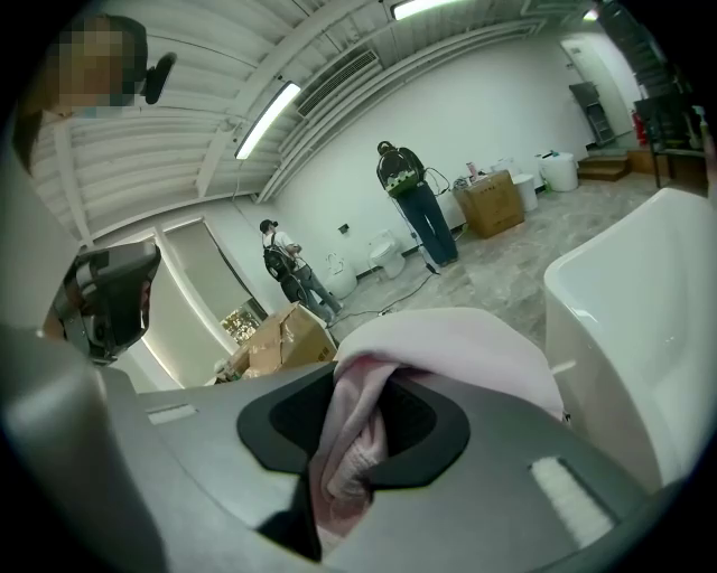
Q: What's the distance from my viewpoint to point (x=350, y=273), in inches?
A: around 120.0 inches
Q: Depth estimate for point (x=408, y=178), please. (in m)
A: around 1.286 metres
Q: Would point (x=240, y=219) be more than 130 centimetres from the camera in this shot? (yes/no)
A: yes
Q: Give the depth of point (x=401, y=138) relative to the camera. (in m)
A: around 2.054 metres
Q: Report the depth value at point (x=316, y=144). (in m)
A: around 2.359 metres
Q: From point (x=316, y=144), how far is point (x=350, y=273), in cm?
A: around 233.4 centimetres
